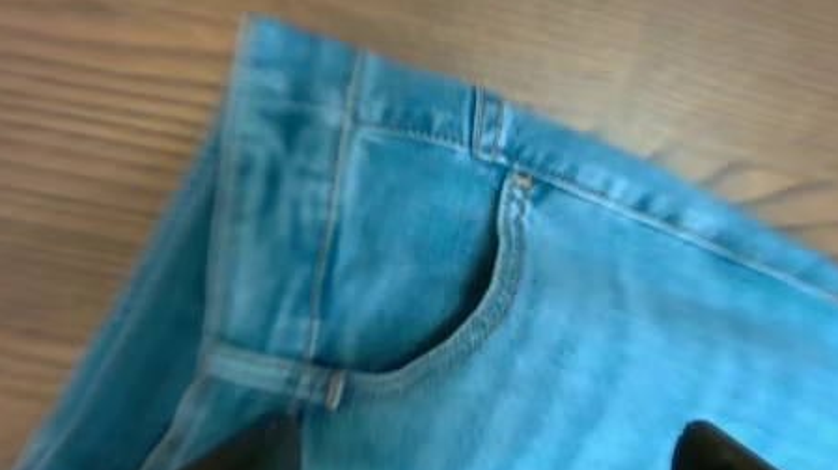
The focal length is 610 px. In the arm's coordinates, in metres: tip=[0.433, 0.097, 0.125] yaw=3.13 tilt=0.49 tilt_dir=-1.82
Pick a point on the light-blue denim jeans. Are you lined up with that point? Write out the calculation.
Light-blue denim jeans: pixel (437, 280)
Going straight down, the gripper lands at: (442, 327)
Gap right in the image ≈ -0.001 m
Gap up in the image ≈ 0.017 m
Image right, in the arm's axes = (cos(yaw), sin(yaw)) = (cos(3.13), sin(3.13)) = (-1.000, 0.012)
Image up, in the arm's axes = (-sin(yaw), cos(yaw)) = (-0.012, -1.000)
Move = gap right · image right + gap up · image up = -0.001 · (-1.000, 0.012) + 0.017 · (-0.012, -1.000) = (0.001, -0.017) m
Target = tip + move = (0.433, 0.097) + (0.001, -0.017) = (0.434, 0.080) m
Distance to move = √(0.001² + (-0.017)²) = 0.017 m
Lined up (within 0.02 m)? 0.017 < 0.02, so yes
